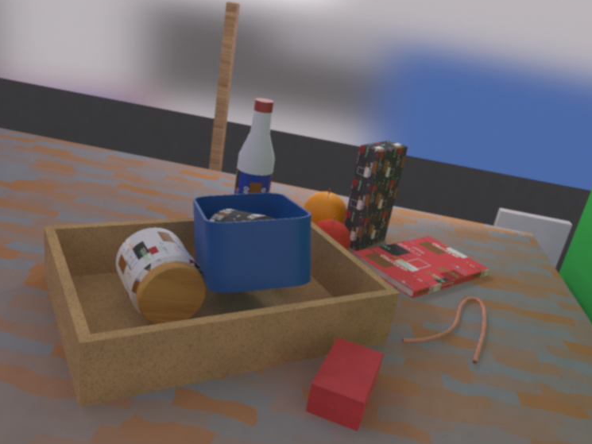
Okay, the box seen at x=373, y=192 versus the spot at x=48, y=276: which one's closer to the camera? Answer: the spot at x=48, y=276
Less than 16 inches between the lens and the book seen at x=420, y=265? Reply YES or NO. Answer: NO
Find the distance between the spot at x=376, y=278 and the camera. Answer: ~28.5 inches
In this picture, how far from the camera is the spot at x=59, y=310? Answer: ~24.6 inches
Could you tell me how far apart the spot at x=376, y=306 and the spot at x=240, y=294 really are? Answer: ~7.7 inches
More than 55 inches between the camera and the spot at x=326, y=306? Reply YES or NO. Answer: NO
